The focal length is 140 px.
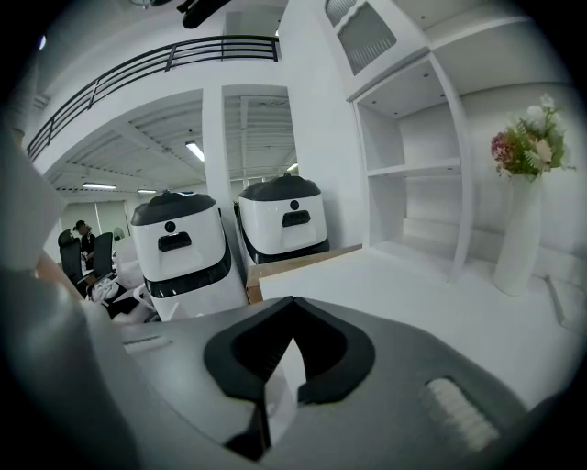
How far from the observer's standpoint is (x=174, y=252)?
0.565m

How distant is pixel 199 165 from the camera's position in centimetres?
373.1

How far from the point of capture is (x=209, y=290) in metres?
0.662

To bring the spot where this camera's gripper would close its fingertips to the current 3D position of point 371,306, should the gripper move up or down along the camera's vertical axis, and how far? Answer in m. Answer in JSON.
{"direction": "down", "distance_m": 0.083}

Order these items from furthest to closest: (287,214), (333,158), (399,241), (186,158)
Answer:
(186,158)
(333,158)
(287,214)
(399,241)

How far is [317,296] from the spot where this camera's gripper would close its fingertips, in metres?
0.187

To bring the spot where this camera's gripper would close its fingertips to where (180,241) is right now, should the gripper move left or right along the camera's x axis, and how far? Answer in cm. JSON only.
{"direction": "left", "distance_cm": 54.5}

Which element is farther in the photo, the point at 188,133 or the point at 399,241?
the point at 188,133

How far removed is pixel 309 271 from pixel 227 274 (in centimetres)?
58.9

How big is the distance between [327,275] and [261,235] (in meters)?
0.470

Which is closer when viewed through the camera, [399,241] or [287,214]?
[399,241]

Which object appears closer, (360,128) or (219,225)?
(360,128)

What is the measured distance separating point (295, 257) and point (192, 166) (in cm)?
485.4

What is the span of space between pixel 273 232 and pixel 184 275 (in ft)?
1.703

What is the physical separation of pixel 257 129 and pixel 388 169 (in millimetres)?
3110

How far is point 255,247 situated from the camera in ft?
2.458

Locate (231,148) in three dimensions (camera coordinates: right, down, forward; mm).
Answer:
(-1547, -2118, 3053)

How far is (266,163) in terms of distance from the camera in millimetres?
4629

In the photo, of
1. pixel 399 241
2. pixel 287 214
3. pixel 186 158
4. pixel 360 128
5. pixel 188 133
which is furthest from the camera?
pixel 186 158

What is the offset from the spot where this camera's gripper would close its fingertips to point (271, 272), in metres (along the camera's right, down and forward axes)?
(-0.074, 0.105, 0.423)

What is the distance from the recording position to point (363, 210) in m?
0.414

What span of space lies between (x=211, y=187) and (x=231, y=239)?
1.808 feet

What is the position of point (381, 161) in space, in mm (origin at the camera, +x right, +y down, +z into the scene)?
(289, -231, 382)

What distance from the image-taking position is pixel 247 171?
4260mm

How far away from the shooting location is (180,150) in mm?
2465

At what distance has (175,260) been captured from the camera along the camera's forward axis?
22.39 inches

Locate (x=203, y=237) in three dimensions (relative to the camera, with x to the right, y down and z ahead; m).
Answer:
(-0.460, 0.028, 0.644)
